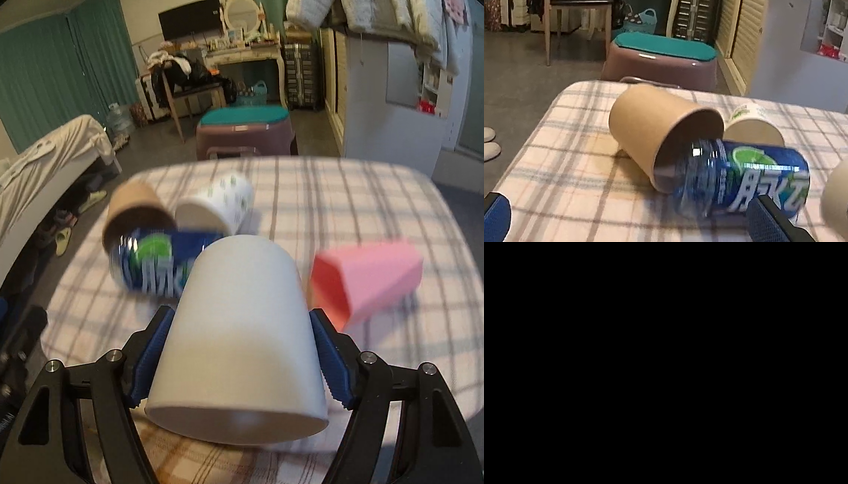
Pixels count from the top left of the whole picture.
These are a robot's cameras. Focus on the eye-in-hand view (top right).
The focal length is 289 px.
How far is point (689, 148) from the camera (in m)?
0.219
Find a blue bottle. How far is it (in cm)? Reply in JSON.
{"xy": [737, 182], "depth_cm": 20.2}
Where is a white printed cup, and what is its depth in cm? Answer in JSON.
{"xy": [756, 124], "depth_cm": 26.1}
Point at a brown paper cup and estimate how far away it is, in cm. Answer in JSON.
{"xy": [657, 131], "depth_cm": 23.3}
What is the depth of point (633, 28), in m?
1.906
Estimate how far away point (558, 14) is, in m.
2.136
